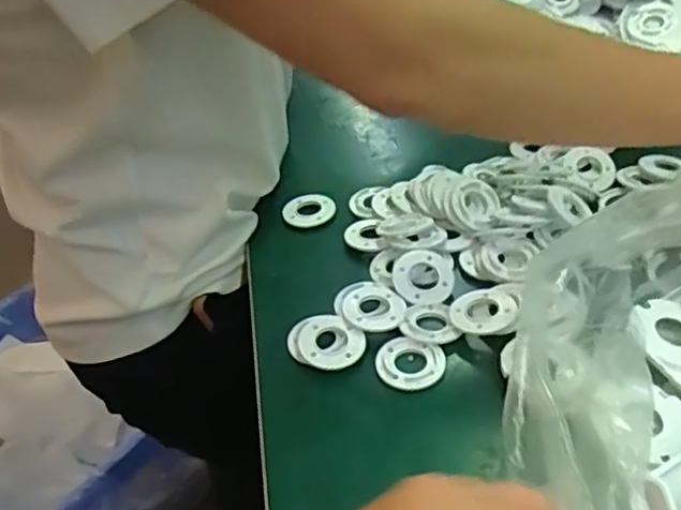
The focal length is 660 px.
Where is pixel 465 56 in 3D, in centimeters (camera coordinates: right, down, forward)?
(6.4, -10.2, 33.9)

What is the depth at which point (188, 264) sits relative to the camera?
0.524 meters

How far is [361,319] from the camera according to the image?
450 millimetres

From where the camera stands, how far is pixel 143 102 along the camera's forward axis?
439 mm

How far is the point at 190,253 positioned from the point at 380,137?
0.806 feet

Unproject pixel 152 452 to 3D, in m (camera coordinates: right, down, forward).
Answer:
(-0.345, 0.364, 1.203)

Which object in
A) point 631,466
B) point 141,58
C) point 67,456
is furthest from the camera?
point 67,456

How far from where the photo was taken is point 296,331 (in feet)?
1.496

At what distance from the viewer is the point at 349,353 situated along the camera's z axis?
0.434 m

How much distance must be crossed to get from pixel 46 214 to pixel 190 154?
12.3 centimetres

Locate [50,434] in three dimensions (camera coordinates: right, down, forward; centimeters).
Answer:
(-53.8, 33.4, 121.7)

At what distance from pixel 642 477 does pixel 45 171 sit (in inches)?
17.17

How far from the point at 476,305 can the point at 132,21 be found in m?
0.280

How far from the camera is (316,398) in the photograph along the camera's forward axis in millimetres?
419

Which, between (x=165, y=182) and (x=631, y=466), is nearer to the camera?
(x=631, y=466)

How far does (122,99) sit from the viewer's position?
43.8 centimetres

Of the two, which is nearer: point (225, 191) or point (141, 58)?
point (141, 58)

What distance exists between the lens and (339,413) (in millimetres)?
410

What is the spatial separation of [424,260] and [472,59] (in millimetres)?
181

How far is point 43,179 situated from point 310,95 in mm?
335

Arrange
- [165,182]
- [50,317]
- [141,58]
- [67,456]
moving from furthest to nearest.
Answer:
[67,456] > [50,317] > [165,182] > [141,58]

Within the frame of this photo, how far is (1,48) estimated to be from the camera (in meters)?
0.439

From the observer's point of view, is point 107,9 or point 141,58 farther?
point 141,58
